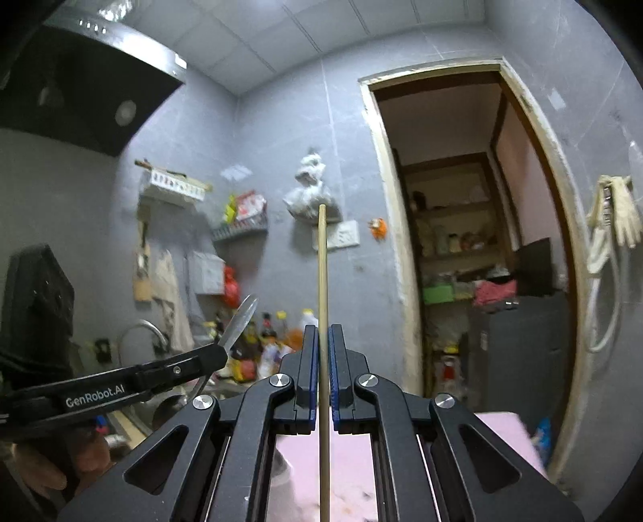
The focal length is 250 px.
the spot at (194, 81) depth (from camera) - 92.7 centimeters
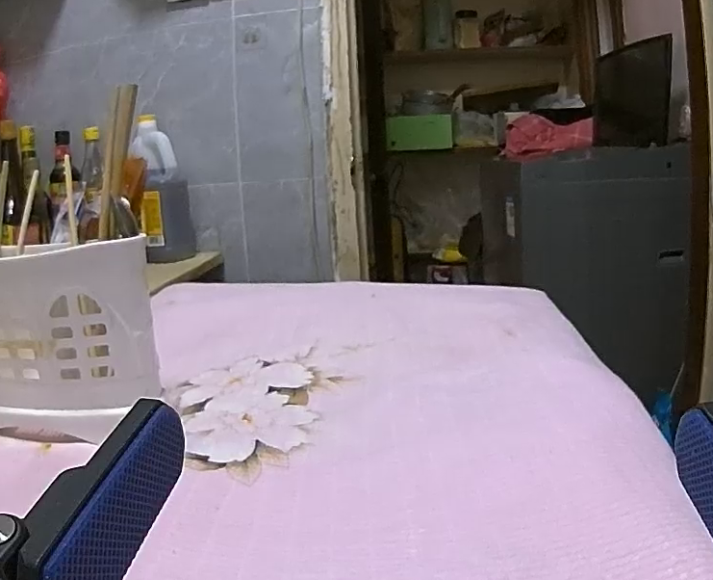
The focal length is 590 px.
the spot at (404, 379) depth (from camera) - 44.0 centimeters
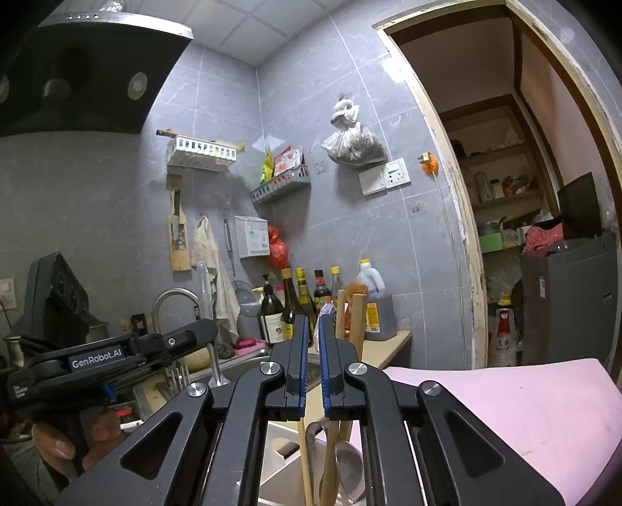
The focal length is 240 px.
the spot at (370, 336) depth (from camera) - 68.7 centimeters
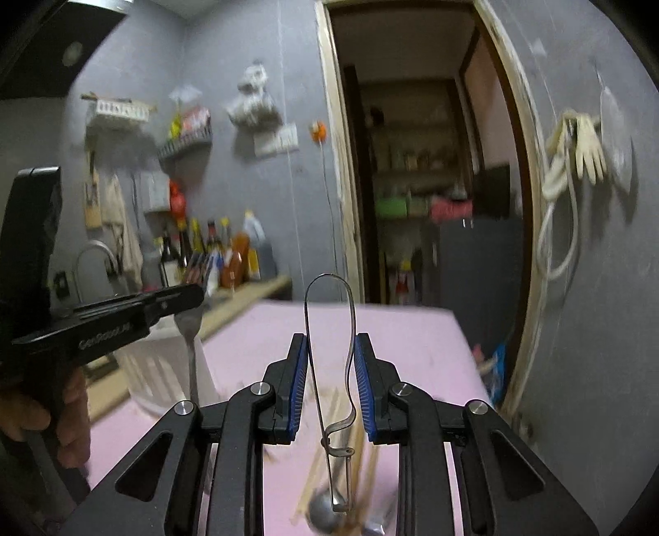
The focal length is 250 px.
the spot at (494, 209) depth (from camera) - 114.1 centimeters
